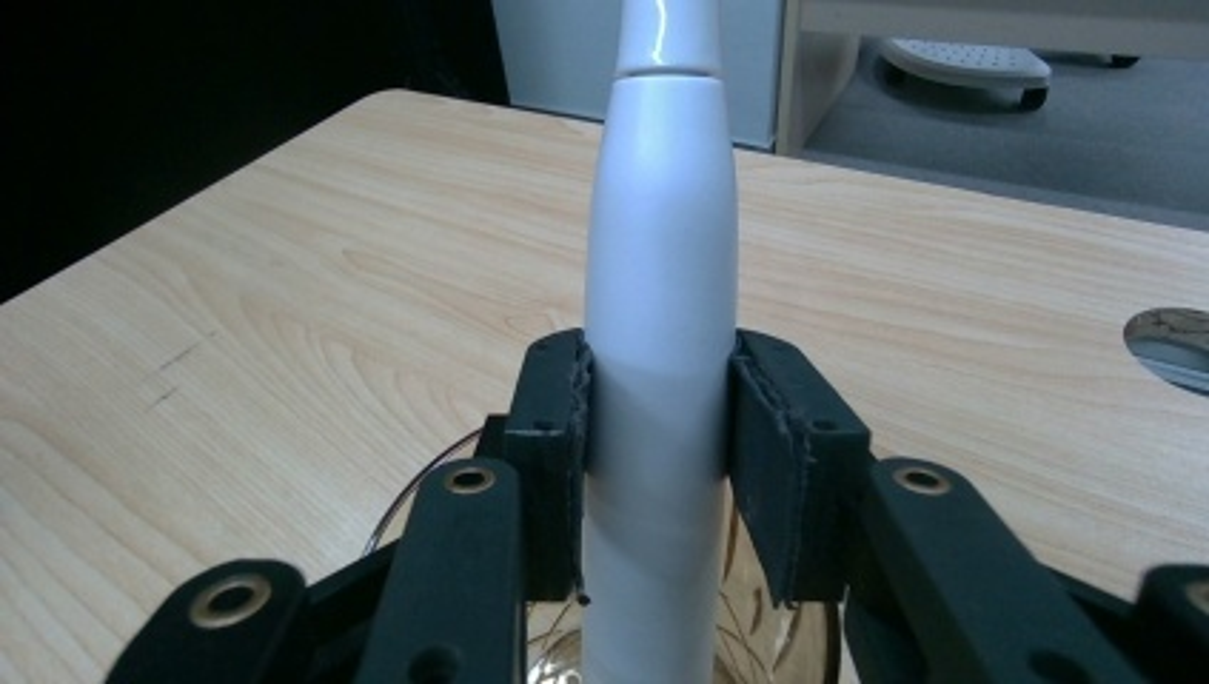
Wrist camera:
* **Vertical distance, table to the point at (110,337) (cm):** 0
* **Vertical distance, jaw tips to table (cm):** 11
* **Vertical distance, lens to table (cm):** 19
